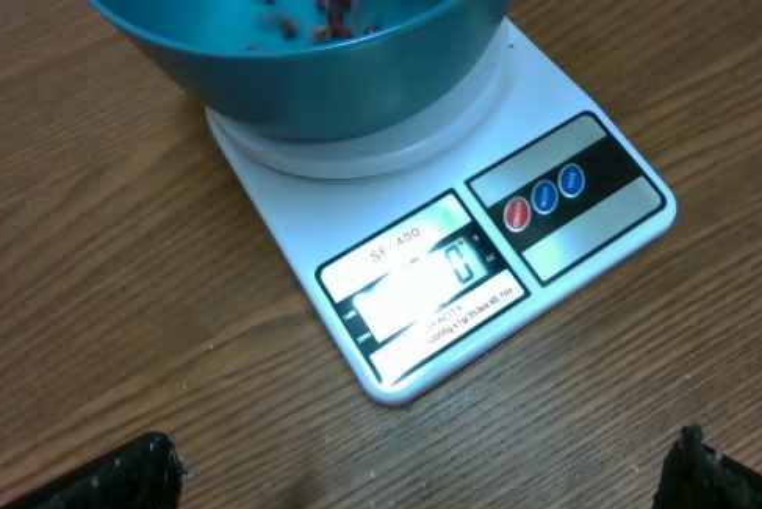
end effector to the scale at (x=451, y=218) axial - 129 mm
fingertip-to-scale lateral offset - right by 10 mm
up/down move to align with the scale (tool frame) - up by 4 mm
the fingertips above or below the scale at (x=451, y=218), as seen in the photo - below
